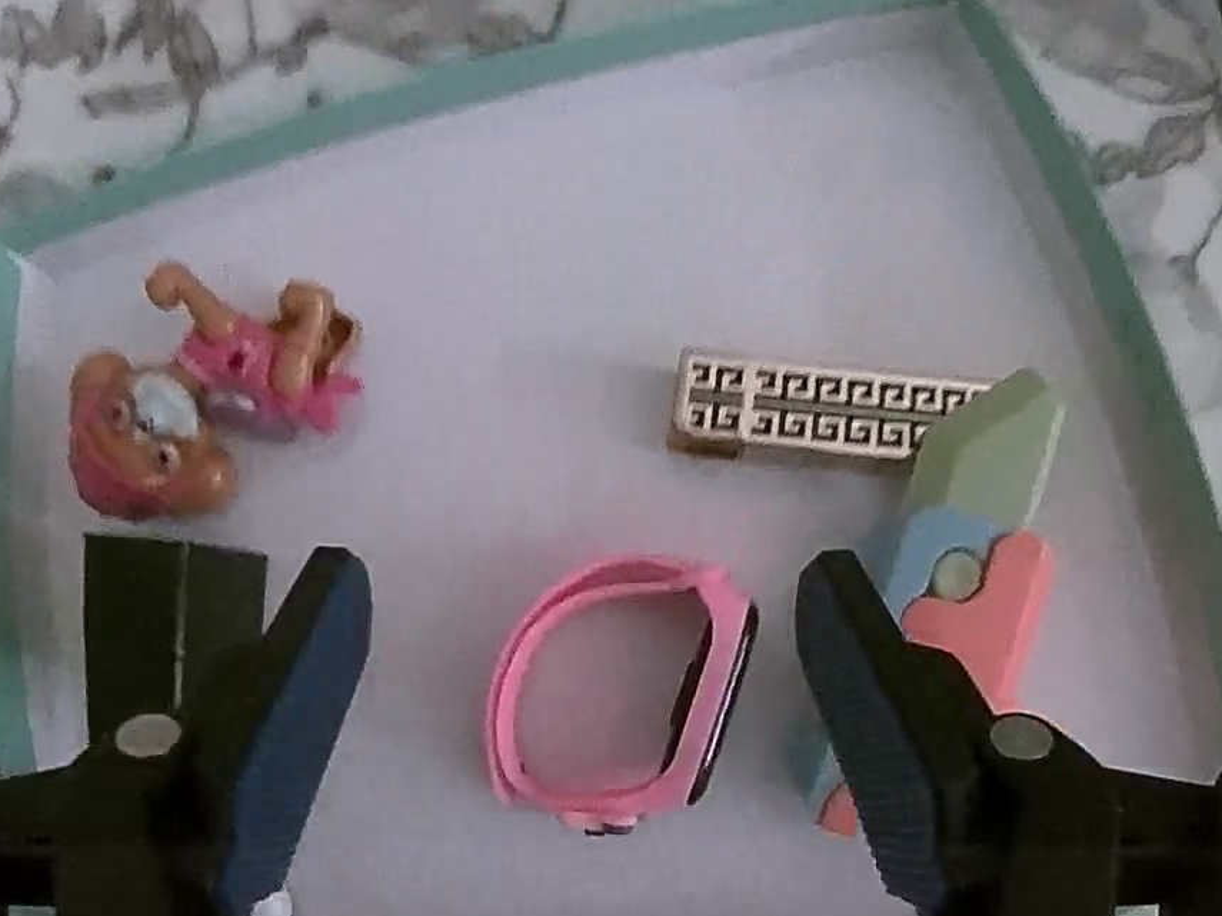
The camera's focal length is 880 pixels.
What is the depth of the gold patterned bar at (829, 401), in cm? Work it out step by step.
Real size ≈ 1.9 cm
Endpoints: (823, 455), (833, 369)
Size in pixels = √((833 − 823)² + (455 − 369)²) = 87 px
Depth = focal length × real size ÷ size in pixels = 880 × 1.9 ÷ 87 = 19.2 cm
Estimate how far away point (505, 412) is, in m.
0.209
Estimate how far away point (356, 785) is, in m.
0.181
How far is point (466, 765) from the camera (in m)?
0.180
